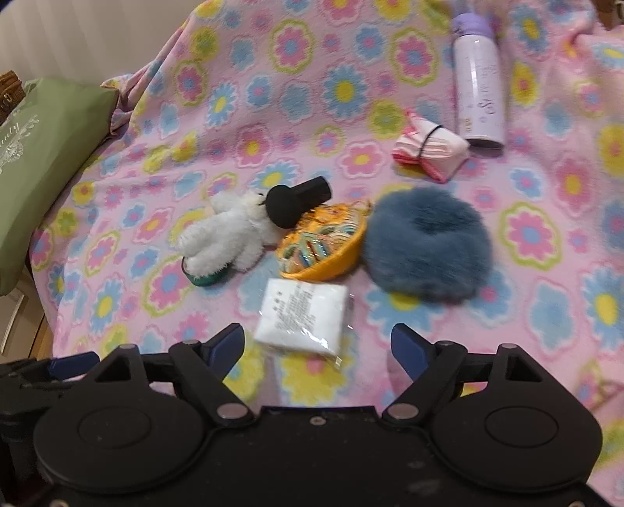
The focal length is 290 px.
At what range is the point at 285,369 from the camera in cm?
20.4

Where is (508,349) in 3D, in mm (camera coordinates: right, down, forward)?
(63, 31, 79)

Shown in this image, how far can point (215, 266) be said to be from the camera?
247 millimetres

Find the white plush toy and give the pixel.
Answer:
(226, 238)

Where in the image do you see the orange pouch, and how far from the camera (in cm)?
(324, 250), 21.2 cm

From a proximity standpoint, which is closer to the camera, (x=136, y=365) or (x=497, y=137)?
(x=136, y=365)

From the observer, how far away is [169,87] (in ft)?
1.246

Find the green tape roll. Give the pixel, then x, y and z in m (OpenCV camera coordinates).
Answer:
(208, 278), at (-0.106, 0.021, 0.264)

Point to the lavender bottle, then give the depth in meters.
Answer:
(478,84), 0.270 meters

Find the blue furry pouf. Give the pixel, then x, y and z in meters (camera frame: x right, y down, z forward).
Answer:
(427, 244), at (0.076, -0.009, 0.195)

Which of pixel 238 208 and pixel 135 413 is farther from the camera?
pixel 238 208

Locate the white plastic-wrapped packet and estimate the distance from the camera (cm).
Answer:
(302, 316), 18.9 cm

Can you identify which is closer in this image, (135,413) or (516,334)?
(135,413)

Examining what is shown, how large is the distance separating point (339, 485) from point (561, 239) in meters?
0.289

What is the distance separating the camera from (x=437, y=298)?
212 mm

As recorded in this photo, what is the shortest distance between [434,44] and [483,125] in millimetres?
135

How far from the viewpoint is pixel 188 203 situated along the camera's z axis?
0.366 m

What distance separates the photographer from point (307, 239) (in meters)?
0.217

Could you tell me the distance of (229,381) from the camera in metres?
0.208

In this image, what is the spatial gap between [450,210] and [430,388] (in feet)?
0.587

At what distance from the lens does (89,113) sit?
14.66 inches

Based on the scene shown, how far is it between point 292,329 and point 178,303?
0.144 m

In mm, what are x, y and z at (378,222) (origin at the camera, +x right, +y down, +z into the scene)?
(45, -26, 222)
